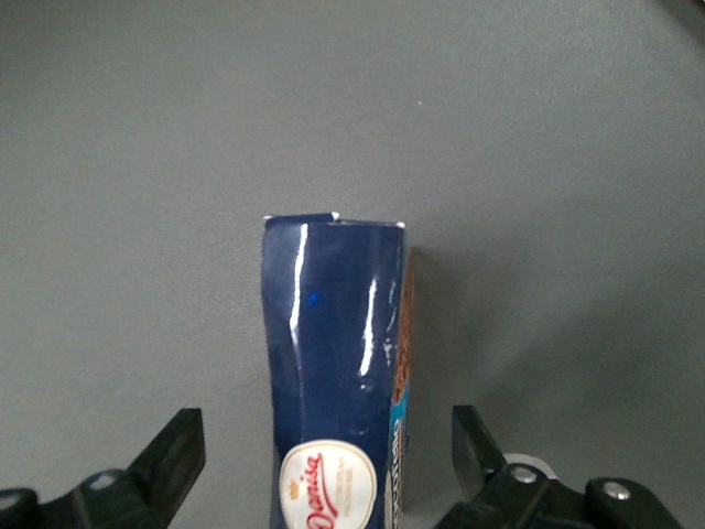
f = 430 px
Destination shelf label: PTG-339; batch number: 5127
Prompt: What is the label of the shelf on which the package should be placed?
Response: PTG-339

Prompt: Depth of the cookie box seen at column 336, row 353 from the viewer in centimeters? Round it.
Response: 13 centimetres

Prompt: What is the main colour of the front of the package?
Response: Dark blue

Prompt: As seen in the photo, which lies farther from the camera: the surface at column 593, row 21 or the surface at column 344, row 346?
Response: the surface at column 593, row 21

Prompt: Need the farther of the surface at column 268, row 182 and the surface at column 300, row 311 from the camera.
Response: the surface at column 268, row 182

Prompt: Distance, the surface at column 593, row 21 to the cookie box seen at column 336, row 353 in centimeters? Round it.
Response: 24 centimetres

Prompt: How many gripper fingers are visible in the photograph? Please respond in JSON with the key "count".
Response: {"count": 2}

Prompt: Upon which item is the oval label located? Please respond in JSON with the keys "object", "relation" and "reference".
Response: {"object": "oval label", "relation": "on", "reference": "package"}

